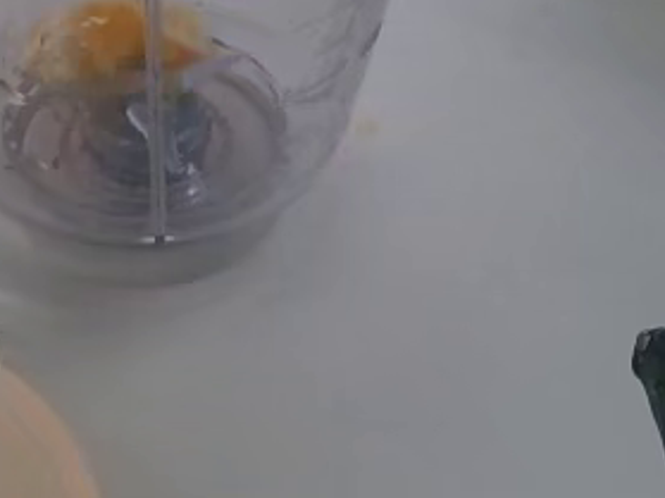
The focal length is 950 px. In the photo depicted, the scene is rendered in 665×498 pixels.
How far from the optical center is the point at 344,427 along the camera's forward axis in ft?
0.67

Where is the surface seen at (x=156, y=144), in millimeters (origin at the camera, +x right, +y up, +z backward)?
(-38, 22, -198)

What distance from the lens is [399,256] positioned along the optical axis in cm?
24.2

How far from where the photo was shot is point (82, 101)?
0.19 metres

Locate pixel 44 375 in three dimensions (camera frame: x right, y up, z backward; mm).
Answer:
(-64, -28, -204)

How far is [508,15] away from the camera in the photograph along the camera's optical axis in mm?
330

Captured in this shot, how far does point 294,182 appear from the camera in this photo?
24.8 centimetres

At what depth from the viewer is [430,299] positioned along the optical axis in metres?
0.23

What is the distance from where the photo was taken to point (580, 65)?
1.025ft

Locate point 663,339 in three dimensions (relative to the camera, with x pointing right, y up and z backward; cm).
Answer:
(3.3, -0.9, -9.9)

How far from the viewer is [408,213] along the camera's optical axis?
10.01 inches

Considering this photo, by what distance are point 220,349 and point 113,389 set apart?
0.087ft

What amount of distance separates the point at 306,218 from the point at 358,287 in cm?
2.7

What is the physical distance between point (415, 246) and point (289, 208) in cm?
3.4

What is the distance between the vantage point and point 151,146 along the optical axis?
199 millimetres
